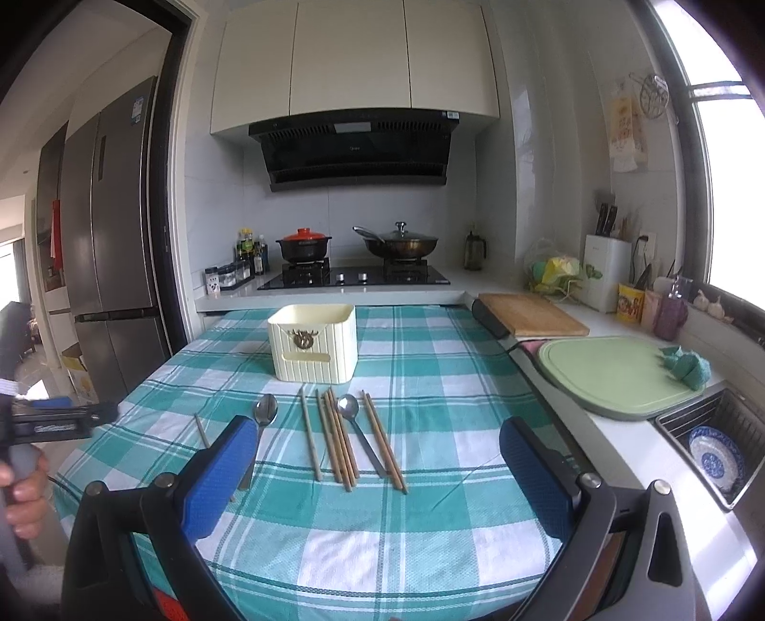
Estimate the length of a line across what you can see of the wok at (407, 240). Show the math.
Physical span ≈ 30.7 cm
Opposite edges: (364, 240), (437, 240)
Span in pixels = 437 − 364 = 73 px
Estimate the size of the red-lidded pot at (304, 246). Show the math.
Physical span ≈ 20.6 cm
Opposite edges: (280, 247), (327, 243)
Span in pixels = √((327 − 280)² + (247 − 243)²) = 47 px
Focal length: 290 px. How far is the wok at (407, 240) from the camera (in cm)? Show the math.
Depth = focal length × physical span ÷ span in pixels = 290 × 30.7 ÷ 73 = 122.0 cm
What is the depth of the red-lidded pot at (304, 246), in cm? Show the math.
Depth = focal length × physical span ÷ span in pixels = 290 × 20.6 ÷ 47 = 127.1 cm
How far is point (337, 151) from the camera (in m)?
1.19
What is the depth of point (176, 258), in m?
0.89
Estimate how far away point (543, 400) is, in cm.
47.5
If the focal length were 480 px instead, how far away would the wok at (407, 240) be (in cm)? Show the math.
Depth = focal length × physical span ÷ span in pixels = 480 × 30.7 ÷ 73 = 201.9 cm
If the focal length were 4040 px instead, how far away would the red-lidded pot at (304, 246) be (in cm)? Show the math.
Depth = focal length × physical span ÷ span in pixels = 4040 × 20.6 ÷ 47 = 1770.7 cm
